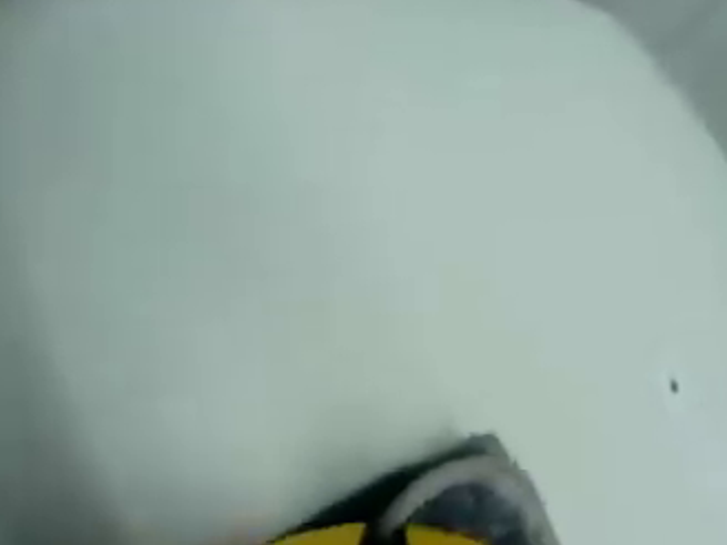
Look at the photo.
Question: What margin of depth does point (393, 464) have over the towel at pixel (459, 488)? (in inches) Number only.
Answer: 1.3

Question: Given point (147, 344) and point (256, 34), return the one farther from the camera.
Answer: point (256, 34)

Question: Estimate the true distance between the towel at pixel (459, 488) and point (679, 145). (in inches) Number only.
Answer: 22.0

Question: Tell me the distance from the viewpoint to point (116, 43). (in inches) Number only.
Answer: 8.7

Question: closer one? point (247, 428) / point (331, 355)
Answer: point (247, 428)

